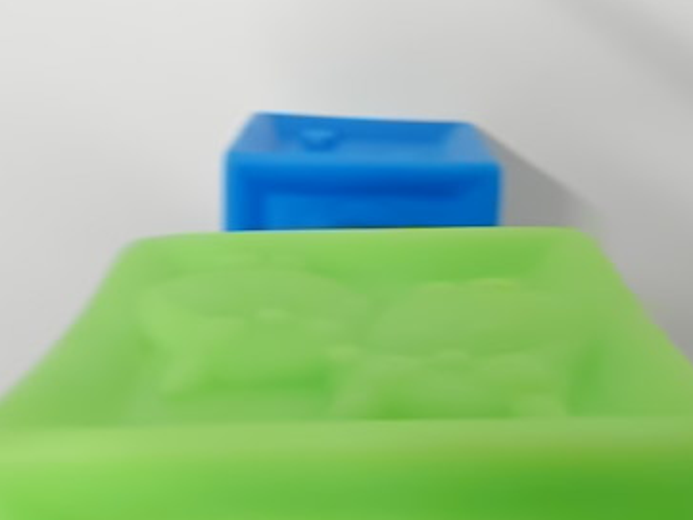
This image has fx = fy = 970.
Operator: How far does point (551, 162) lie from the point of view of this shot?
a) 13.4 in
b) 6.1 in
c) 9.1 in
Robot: c) 9.1 in
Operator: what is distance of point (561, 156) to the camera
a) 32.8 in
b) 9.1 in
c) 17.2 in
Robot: b) 9.1 in
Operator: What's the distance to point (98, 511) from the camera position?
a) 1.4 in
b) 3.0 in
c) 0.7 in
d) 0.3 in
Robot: b) 3.0 in
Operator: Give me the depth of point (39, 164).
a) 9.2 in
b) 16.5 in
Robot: a) 9.2 in
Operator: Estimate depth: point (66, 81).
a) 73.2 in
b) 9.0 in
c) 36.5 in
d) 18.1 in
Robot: b) 9.0 in
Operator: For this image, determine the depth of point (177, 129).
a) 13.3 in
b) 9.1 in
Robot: b) 9.1 in
